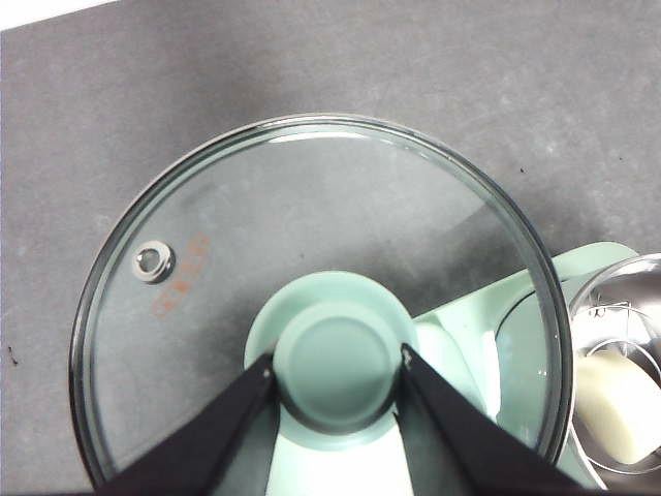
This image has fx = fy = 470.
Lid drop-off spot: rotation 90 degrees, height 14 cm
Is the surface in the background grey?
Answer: Yes, the surface is grey.
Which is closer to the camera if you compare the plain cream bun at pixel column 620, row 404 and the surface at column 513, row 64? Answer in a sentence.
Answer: Between the plain cream bun at pixel column 620, row 404 and the surface at column 513, row 64, the one closer to the camera is the plain cream bun at pixel column 620, row 404.
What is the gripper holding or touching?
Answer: The gripper is holding the green knob of a clear lid.
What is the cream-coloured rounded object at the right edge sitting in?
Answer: A shiny metal bowl
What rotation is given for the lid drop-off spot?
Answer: 90 degrees
